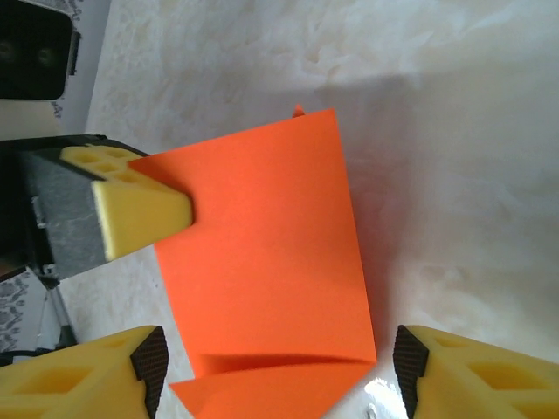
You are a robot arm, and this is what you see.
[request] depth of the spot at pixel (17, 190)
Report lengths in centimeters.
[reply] 15.3cm
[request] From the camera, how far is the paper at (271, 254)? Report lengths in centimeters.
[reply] 14.4cm
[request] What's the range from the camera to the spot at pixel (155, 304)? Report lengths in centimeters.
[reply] 31.4cm
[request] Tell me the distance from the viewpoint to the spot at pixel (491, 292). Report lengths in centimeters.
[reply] 11.7cm
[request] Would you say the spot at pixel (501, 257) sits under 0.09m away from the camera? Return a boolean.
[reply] false
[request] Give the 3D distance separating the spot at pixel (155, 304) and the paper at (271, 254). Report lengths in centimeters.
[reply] 21.4cm
